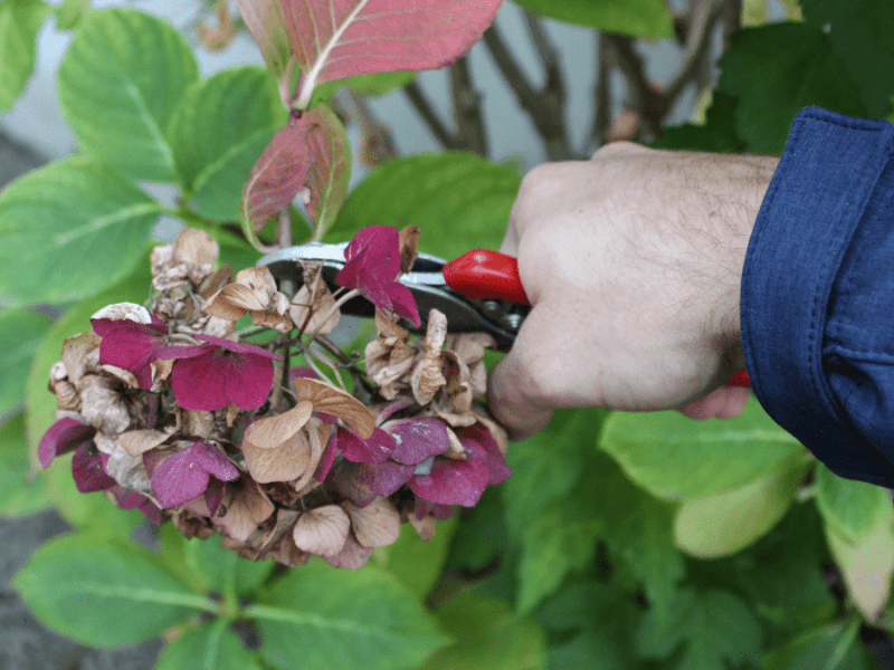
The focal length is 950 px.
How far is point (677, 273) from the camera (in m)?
0.35
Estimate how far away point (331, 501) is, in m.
0.33
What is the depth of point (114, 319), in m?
0.30
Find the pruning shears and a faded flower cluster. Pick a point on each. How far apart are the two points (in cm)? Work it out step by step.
Pruning shears: at (438, 286), depth ≈ 37.8 cm
Faded flower cluster: at (276, 413), depth ≈ 32.3 cm
Difference across the image ≈ 7.1 cm
Depth difference = 37.8 - 32.3 = 5.5 cm
Distance = √(difference across the image² + depth difference²) = √(7.1² + 5.5²) = 9.0 cm
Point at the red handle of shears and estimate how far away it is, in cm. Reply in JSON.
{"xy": [509, 285], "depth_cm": 37.2}
